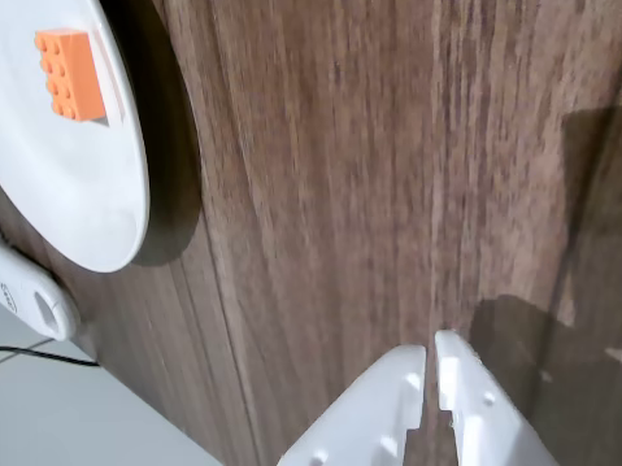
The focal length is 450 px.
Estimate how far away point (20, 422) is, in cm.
27.6
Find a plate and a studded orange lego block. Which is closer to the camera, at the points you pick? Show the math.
Plate: pixel (72, 174), depth ≈ 20.0 cm
Studded orange lego block: pixel (66, 62), depth ≈ 15.2 cm
Comparison: 15.2 < 20.0
Closer to the camera: studded orange lego block
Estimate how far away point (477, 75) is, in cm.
9.4
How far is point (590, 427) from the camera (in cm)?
10.9
